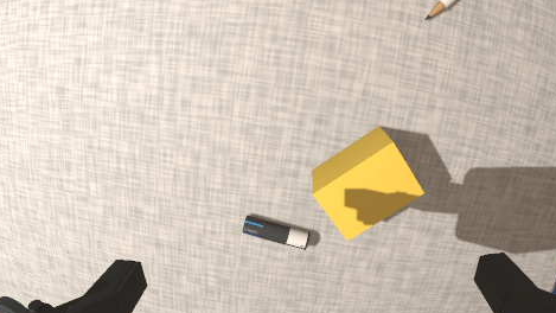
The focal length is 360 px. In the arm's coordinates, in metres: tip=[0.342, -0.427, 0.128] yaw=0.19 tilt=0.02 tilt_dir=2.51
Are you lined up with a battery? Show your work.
Battery: pixel (276, 232)
Spot straight below the gripper: (311, 145)
Gap right in the picture ~ -0.027 m
Gap up in the picture ~ -0.062 m
Picture right, in the arm's axes = (cos(yaw), sin(yaw)) = (cos(0.19), sin(0.19)) = (0.982, 0.189)
Picture up, in the arm's axes = (-sin(yaw), cos(yaw)) = (-0.189, 0.982)
Move = gap right * picture right + gap up * picture up = -0.027 * (0.982, 0.189) + (-0.062) * (-0.189, 0.982) = (-0.015, -0.066) m
Target = tip + move = (0.342, -0.427) + (-0.015, -0.066) = (0.327, -0.493) m
Distance to move = sqrt((-0.015)**2 + (-0.066)**2) = 0.068 m
Lined up (within 0.02 m)? 0.068 >= 0.02, so no
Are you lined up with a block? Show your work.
Block: pixel (364, 184)
Spot straight below the gripper: (311, 145)
Gap right in the picture ~ 0.031 m
Gap up in the picture ~ -0.012 m
Picture right, in the arm's axes = (cos(yaw), sin(yaw)) = (cos(0.19), sin(0.19)) = (0.982, 0.189)
Picture up, in the arm's axes = (-sin(yaw), cos(yaw)) = (-0.189, 0.982)
Move = gap right * picture right + gap up * picture up = 0.031 * (0.982, 0.189) + (-0.012) * (-0.189, 0.982) = (0.033, -0.006) m
Target = tip + move = (0.342, -0.427) + (0.033, -0.006) = (0.375, -0.433) m
Distance to move = sqrt(0.033**2 + (-0.006)**2) = 0.034 m
Lined up (within 0.02 m)? 0.034 >= 0.02, so no
